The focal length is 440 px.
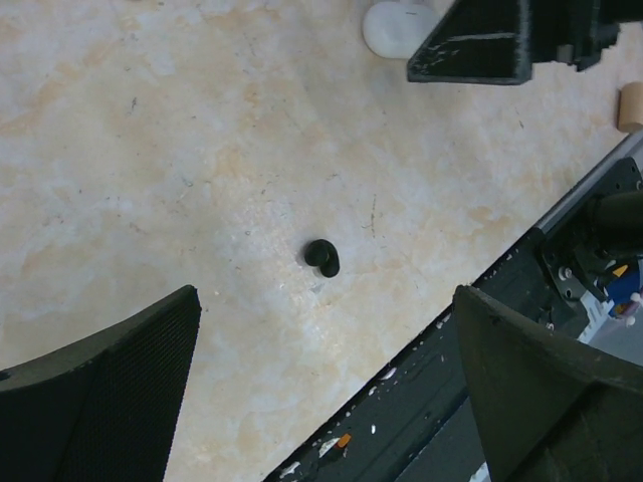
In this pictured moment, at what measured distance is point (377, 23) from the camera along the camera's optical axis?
0.33 metres

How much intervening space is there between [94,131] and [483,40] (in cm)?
21.8

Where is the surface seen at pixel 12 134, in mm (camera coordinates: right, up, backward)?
(-156, 54, -219)

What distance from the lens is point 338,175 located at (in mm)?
307

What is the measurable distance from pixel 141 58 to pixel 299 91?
101mm

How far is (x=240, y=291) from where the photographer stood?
26.9 centimetres

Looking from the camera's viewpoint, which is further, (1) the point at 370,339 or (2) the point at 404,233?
(2) the point at 404,233

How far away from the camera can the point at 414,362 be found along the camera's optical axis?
325 millimetres

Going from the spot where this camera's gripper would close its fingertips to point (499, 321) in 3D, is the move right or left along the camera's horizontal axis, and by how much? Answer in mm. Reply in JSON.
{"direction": "right", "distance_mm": 44}

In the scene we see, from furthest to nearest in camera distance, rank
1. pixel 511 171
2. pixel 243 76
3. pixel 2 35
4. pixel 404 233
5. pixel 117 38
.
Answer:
1. pixel 511 171
2. pixel 404 233
3. pixel 243 76
4. pixel 117 38
5. pixel 2 35

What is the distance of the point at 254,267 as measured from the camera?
27.4 centimetres

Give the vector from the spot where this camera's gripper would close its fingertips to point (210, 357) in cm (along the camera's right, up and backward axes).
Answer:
(-6.7, -5.0, -10.8)

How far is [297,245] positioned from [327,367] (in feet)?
0.28

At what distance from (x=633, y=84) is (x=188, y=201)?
1.665 feet

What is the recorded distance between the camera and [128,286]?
23.9 centimetres

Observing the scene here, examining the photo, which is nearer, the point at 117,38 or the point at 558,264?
the point at 117,38

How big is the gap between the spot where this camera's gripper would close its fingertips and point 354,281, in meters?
0.16

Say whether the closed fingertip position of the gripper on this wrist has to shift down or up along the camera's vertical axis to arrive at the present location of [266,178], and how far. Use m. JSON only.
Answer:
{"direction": "up", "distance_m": 0.060}

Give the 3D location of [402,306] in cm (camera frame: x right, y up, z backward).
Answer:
(6.1, -4.9, -32.5)

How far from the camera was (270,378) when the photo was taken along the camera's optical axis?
27.4 centimetres

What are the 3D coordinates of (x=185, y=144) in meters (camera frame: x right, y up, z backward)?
(-0.081, 0.058, -0.259)

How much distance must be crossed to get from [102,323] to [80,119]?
11.0 cm

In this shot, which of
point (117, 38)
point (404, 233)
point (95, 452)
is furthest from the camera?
point (404, 233)

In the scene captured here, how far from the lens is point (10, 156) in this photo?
0.22 meters

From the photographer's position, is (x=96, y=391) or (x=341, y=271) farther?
(x=341, y=271)

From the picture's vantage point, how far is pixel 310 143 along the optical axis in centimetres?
29.9

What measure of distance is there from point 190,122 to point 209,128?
1.2 cm
